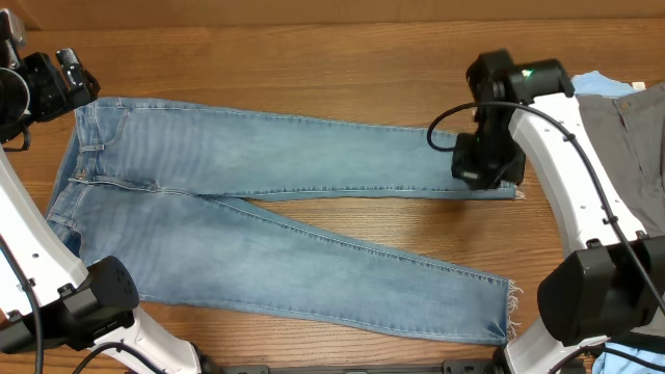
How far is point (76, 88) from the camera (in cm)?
55.6
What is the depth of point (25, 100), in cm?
51.0
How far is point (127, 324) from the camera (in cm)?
51.1
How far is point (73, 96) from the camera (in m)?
0.56
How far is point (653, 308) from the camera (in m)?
0.46
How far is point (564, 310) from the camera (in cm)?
46.8
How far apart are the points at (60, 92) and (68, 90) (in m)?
0.01
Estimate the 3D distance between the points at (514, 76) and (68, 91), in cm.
51.1
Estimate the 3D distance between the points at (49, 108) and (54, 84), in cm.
2.8
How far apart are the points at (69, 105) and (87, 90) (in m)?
0.03
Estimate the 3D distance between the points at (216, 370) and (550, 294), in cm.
49.3
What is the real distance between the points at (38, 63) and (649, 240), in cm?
65.5
